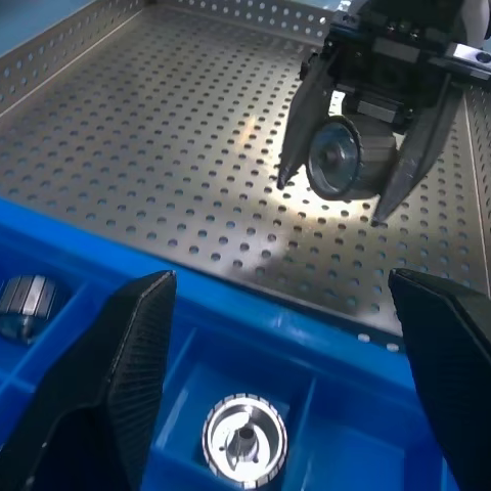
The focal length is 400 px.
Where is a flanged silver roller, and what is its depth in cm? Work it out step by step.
Location: (243, 434)
Opposite edges: (205, 419), (285, 459)
Span in pixels = sqrt((285 - 205)^2 + (459 - 419)^2) = 89 px
True span ≈ 3.6 cm
Distance from the camera = focal length * true span / span in pixels = 400 * 3.6 / 89 = 16.2 cm
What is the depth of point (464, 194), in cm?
32.4
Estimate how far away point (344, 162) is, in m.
0.181
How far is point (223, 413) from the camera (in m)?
0.171
